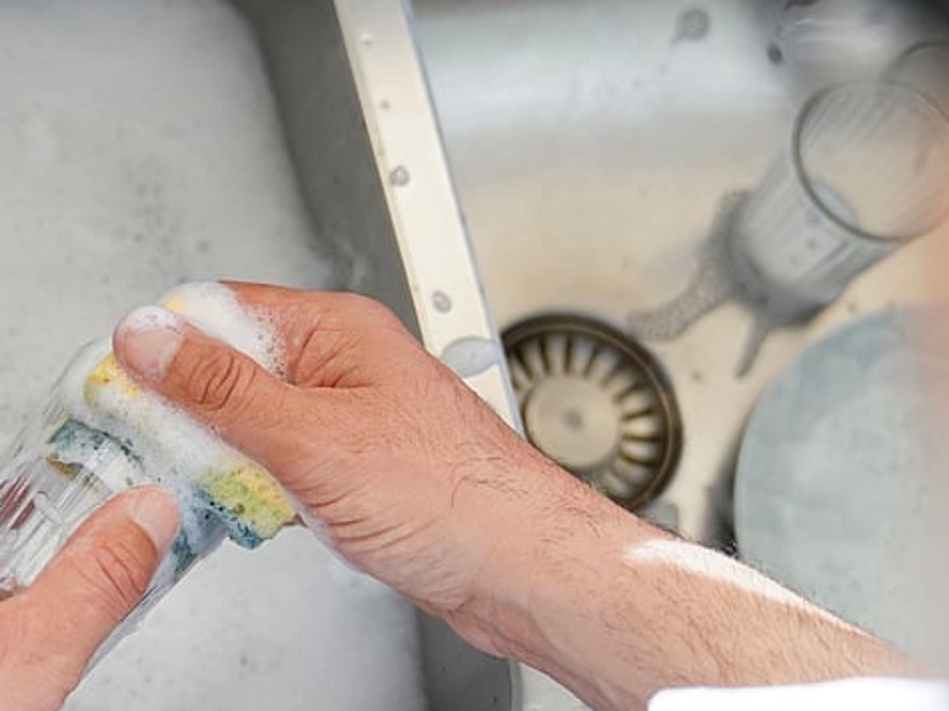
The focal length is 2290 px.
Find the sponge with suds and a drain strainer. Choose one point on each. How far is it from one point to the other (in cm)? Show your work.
Sponge with suds: at (182, 434), depth ≈ 70.1 cm
Drain strainer: at (596, 404), depth ≈ 97.2 cm
Difference in the image plane ≈ 17.9 cm
Depth difference = 97.2 - 70.1 = 27.1 cm
Straight-line distance = √(difference in the image plane² + depth difference²) = √(17.9² + 27.1²) = 32.5 cm
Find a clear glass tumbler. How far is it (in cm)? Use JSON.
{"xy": [60, 498], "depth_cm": 71.0}
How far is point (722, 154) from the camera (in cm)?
103.9
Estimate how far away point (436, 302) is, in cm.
80.4
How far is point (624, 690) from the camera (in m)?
0.695
